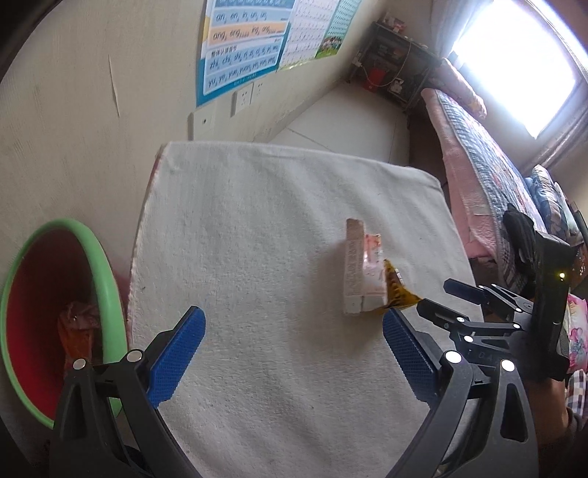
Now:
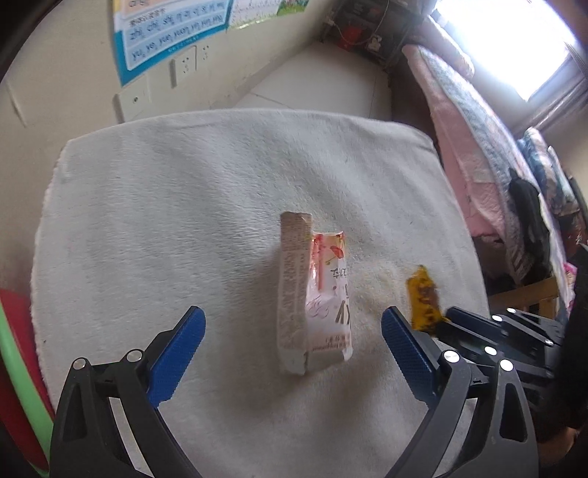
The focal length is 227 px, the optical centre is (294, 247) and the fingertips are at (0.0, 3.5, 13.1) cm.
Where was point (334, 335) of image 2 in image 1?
[378, 287]
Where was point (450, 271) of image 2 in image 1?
[449, 274]
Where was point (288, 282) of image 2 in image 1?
[351, 256]
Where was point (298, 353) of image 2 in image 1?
[357, 297]
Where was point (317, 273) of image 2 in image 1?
[367, 254]
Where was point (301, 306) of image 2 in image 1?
[360, 268]
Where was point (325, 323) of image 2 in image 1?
[373, 279]
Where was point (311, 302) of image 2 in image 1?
[365, 266]
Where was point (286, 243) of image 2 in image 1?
[349, 235]
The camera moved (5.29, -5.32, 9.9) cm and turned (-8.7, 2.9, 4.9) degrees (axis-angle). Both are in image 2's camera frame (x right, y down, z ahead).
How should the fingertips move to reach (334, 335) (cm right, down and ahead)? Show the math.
Match in image 1: (378, 287)
Lens distortion: small
Corrected for the turn = (378, 287) rotated by (8.7, -2.9, -4.9) degrees = (366, 245)
Parallax in y = 245 - 335 = -90 px
Pixels from centre = 245 - 247 = -2 px
Depth = (focal length * move down - pixels from centre * move ahead) / parallax = (227 * (-5.32) - (-2) * 9.9) / (-90) = (-1207.64 - (-19.8)) / (-90) = -1187.84 / (-90) = 13.2 cm
Right of the camera ~ 2.5 cm
Down from the camera ~ 5.5 cm
From the fingertips = (right, down, depth) - fingertips = (2.5, 5.5, 13.2) - (0.0, 3.5, 13.1) = (2.5, 2.0, 0.1) cm
Between the fingers? no
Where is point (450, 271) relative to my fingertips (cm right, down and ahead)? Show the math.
Match in image 1: (449, 274)
Lens distortion: large, but it has little effect on this depth
Corrected for the turn = (449, 274) rotated by (8.7, -2.9, -4.9) degrees = (433, 227)
Parallax in y = 227 - 271 = -44 px
Pixels from centre = 227 - 247 = -20 px
Depth = (focal length * move down - pixels from centre * move ahead) / parallax = (227 * (-5.32) - (-20) * 9.9) / (-44) = (-1207.64 - (-198)) / (-44) = -1009.64 / (-44) = 22.9 cm
Right of the camera ~ 19.2 cm
Down from the camera ~ 3.0 cm
From the fingertips = (right, down, depth) - fingertips = (19.2, 3.0, 22.9) - (0.0, 3.5, 13.1) = (19.2, -0.5, 9.8) cm
Between the fingers? no
